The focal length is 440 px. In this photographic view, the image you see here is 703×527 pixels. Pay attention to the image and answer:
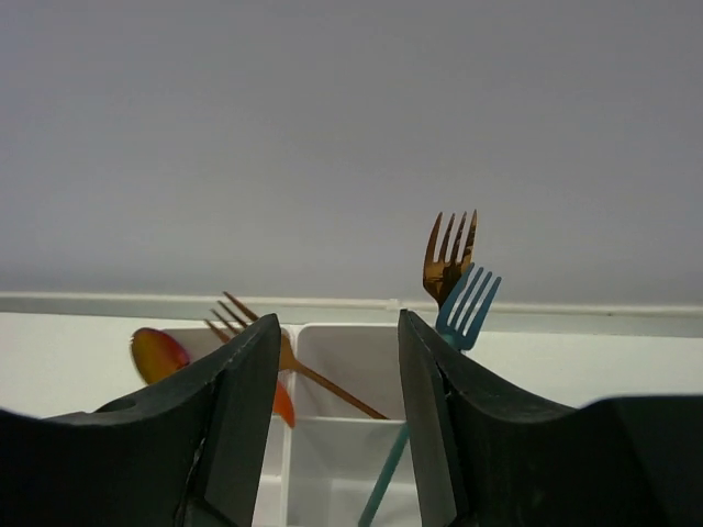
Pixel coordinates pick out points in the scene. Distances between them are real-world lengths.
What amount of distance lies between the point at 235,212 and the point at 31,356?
0.965 feet

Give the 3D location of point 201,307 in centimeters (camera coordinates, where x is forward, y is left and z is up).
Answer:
(47.7, 16.8, -4.5)

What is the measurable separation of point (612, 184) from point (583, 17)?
0.12 m

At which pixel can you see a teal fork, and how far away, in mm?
(470, 307), 217 mm

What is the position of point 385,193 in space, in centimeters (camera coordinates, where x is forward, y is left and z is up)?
(34.0, -2.4, 5.7)

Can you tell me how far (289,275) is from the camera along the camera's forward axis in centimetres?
44.0

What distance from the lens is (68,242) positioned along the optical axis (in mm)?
457

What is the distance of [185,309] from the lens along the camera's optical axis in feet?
1.58

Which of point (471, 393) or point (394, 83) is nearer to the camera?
point (471, 393)

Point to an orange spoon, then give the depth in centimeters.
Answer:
(157, 354), 26.3 centimeters

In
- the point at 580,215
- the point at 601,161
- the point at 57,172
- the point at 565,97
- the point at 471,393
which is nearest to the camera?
the point at 471,393

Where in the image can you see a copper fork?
[453, 260]

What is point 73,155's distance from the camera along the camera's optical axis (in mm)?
357

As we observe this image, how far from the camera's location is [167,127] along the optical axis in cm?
32.1

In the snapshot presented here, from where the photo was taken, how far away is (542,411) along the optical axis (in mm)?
64

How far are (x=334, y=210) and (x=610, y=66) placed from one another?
8.29 inches

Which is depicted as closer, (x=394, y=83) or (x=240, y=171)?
(x=394, y=83)

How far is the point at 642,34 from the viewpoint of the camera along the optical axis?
8.85 inches

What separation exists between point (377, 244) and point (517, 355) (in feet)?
0.50

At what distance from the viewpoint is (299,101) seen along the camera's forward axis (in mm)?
288
